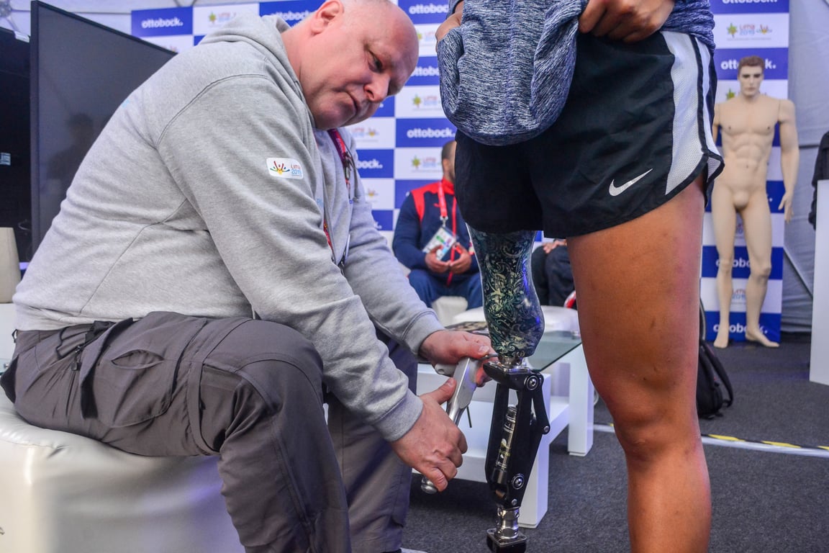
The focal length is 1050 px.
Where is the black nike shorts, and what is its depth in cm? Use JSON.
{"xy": [601, 144], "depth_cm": 152.4}
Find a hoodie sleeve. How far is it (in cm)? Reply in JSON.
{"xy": [283, 234], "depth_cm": 166.7}
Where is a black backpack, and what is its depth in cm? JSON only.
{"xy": [710, 379], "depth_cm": 351.7}
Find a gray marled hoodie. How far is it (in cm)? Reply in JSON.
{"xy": [232, 222], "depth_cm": 166.8}
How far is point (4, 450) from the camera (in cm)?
157.7
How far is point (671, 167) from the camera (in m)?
1.50
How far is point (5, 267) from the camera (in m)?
2.39
